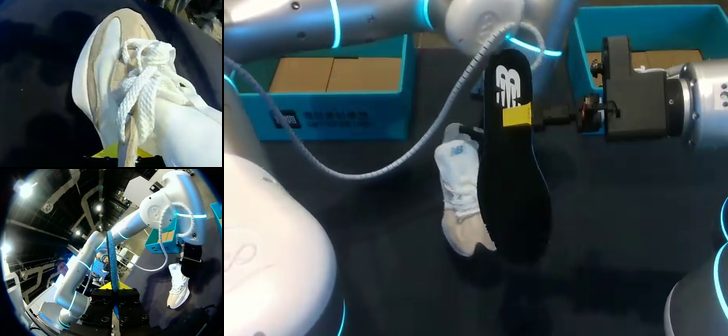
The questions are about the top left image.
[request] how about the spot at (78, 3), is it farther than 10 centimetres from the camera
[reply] yes
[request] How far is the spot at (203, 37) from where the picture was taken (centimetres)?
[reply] about 44.0 centimetres
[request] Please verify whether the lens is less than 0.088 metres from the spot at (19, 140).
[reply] no
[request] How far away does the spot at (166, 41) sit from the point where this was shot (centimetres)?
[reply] about 33.7 centimetres
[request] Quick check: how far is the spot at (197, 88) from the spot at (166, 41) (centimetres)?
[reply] about 15.2 centimetres
